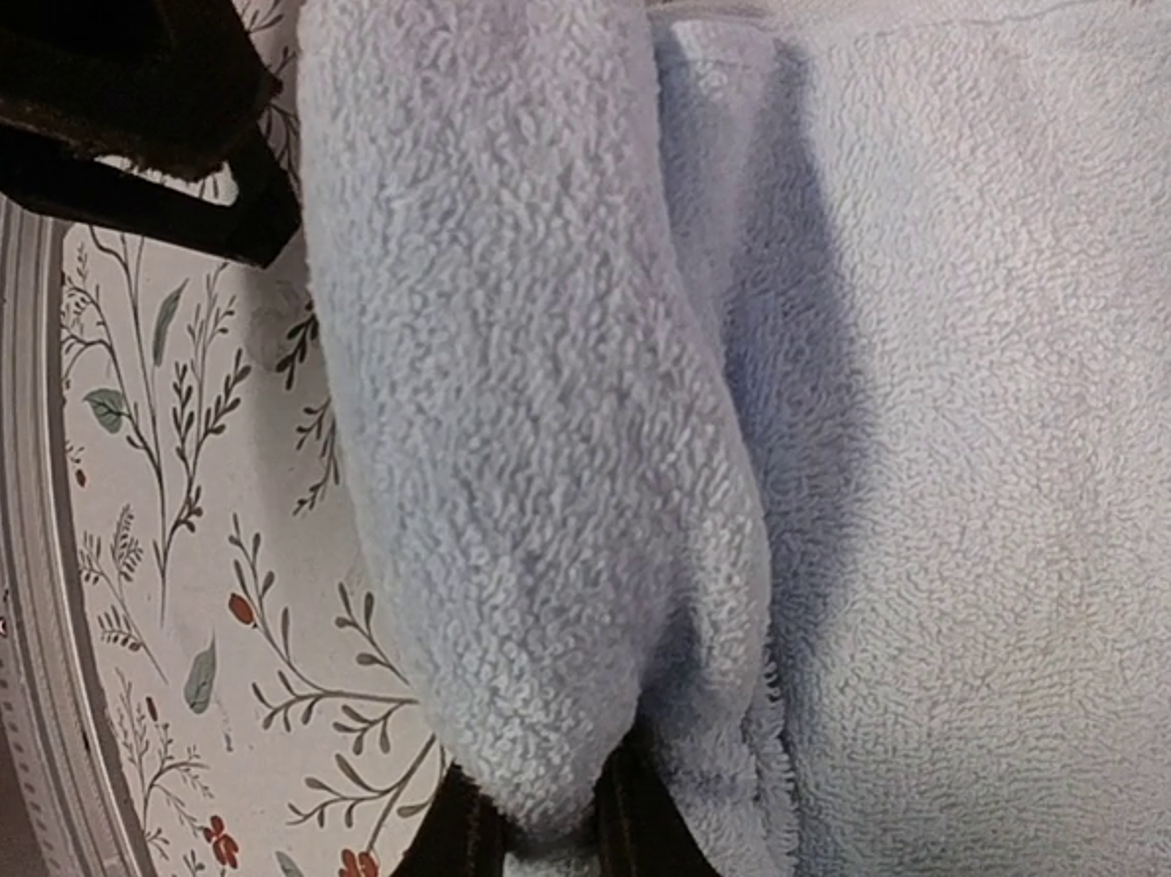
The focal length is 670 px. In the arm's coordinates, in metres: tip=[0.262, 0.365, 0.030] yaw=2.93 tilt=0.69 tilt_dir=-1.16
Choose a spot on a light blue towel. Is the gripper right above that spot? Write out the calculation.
Light blue towel: pixel (862, 221)
Going straight down, the gripper lands at: (552, 742)
Error right in the picture ≈ 0.048 m
Error up in the picture ≈ 0.080 m
Picture right, in the arm's axes = (cos(yaw), sin(yaw)) = (cos(2.93), sin(2.93)) = (-0.978, 0.210)
Picture up, in the arm's axes = (-sin(yaw), cos(yaw)) = (-0.210, -0.978)
Move = error right × picture right + error up × picture up = 0.048 × (-0.978, 0.210) + 0.080 × (-0.210, -0.978) = (-0.064, -0.068) m
New position = tip + move = (0.262, 0.365) + (-0.064, -0.068) = (0.198, 0.297) m
Length of the move = √((-0.064)² + (-0.068)²) = 0.093 m
Lined up (within 0.02 m)? 0.093 ≥ 0.02, so no
